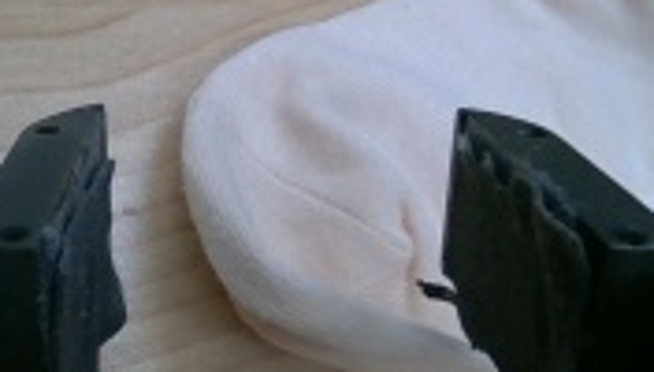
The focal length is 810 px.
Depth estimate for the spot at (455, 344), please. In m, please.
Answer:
0.135
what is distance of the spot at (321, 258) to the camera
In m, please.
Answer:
0.131
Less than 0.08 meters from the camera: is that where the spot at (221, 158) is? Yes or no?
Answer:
no
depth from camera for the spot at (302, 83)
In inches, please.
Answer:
5.4
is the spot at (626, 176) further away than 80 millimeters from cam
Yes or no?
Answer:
yes
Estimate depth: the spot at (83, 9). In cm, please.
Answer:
13.1
